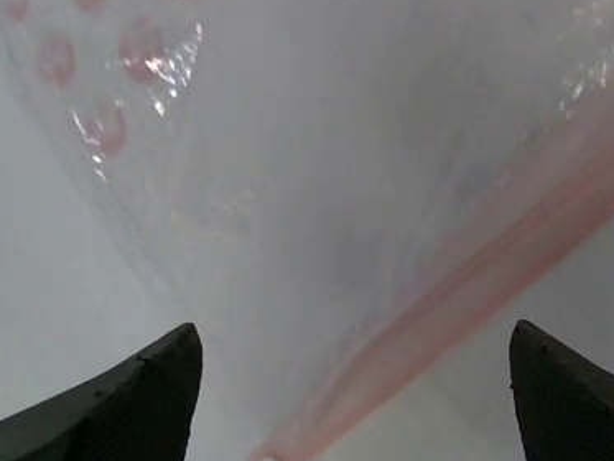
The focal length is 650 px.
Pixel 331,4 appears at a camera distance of 191 mm.
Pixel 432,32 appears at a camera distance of 173 mm.
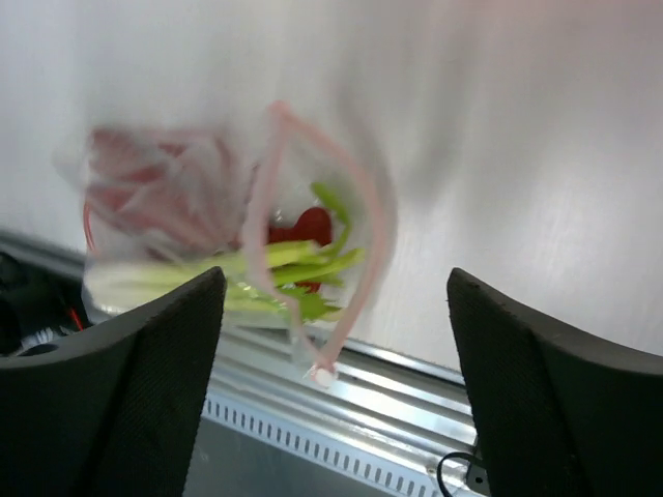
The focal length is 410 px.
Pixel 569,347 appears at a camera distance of 78 mm.
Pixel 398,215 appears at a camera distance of 340 mm.
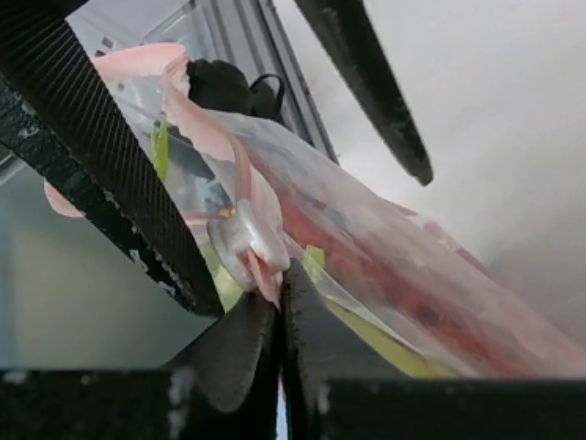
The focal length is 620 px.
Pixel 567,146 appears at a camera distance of 459 mm.
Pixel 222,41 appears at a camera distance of 722 mm.
